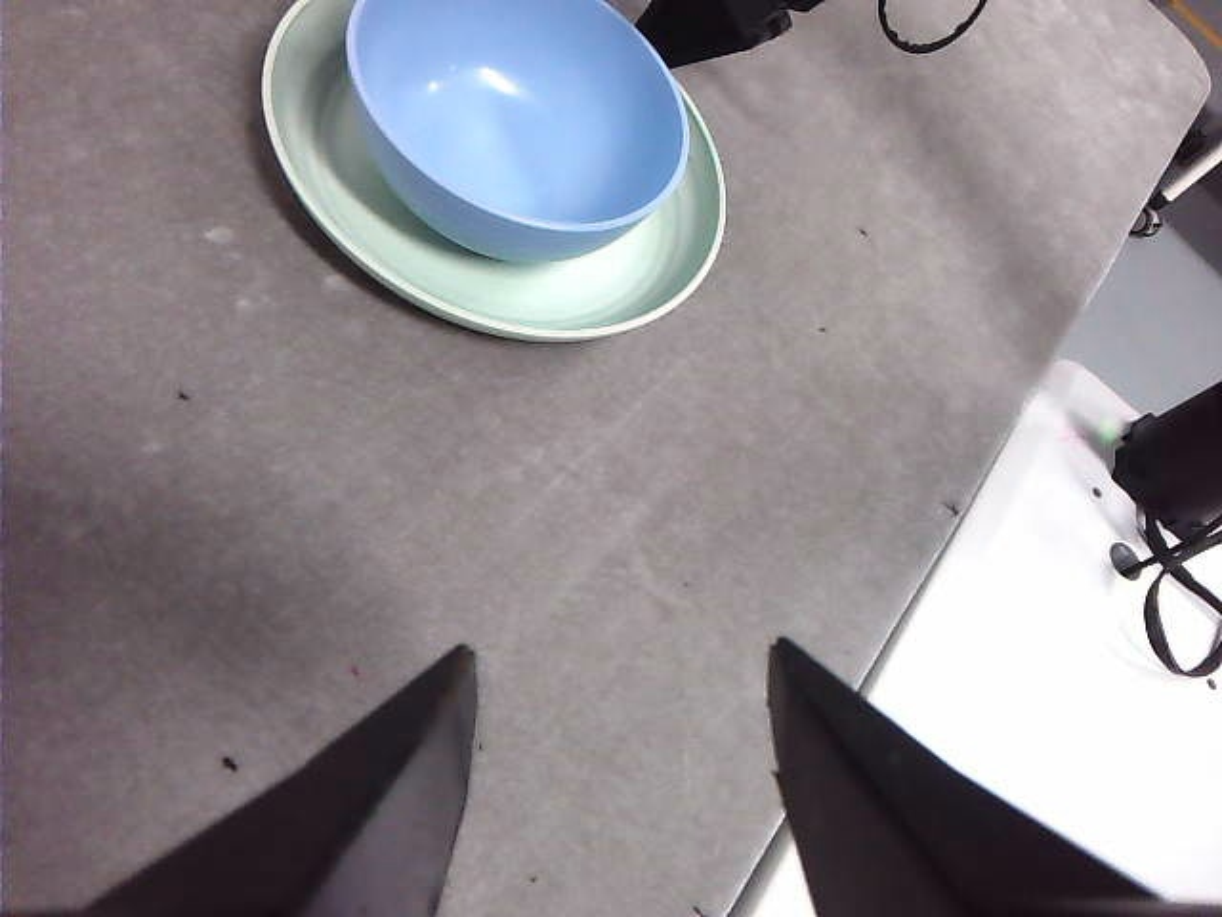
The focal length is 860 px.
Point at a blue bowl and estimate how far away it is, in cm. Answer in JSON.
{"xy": [527, 119], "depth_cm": 40.1}
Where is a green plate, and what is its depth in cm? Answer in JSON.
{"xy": [625, 285], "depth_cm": 38.6}
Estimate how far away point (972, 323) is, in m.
0.480
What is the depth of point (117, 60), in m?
0.340
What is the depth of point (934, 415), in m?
0.436
